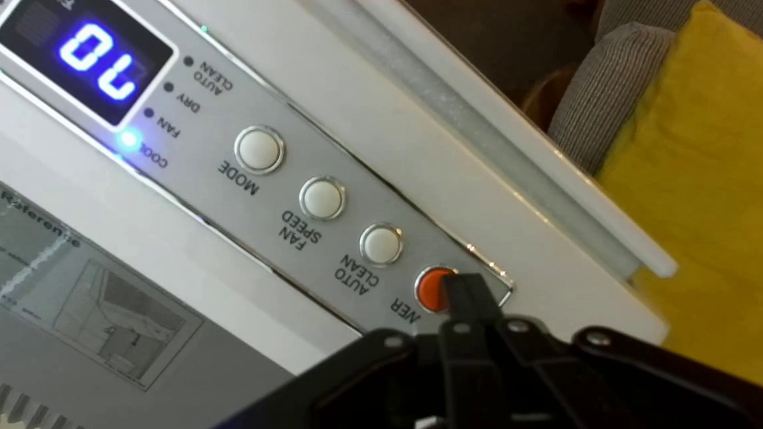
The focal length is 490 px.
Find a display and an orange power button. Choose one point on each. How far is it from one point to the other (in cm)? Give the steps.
Display: pixel (85, 57), depth ≈ 14.6 cm
Orange power button: pixel (431, 289), depth ≈ 17.4 cm
Difference in the image plane ≈ 12.8 cm
Depth difference = 17.4 − 14.6 = 2.8 cm
Straight-line distance = √(difference in the image plane² + depth difference²) = √(12.8² + 2.8²) = 13.1 cm
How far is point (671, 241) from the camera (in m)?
0.46
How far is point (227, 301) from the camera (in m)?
0.17
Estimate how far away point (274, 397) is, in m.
0.10
